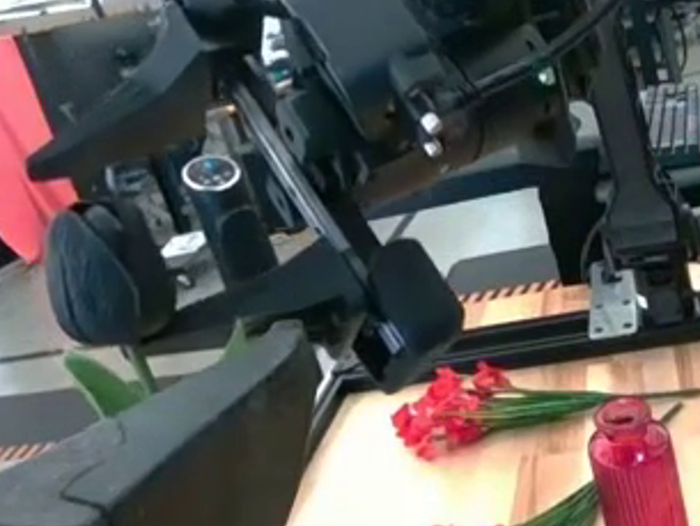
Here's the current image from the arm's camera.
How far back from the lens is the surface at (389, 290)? 10.0 in
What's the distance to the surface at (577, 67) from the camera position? 14.1 in
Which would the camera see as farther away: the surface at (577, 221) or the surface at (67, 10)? The surface at (67, 10)
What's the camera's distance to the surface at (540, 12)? 13.3 in
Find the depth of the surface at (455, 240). 135.0 in
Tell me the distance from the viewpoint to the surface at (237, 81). 11.8 in
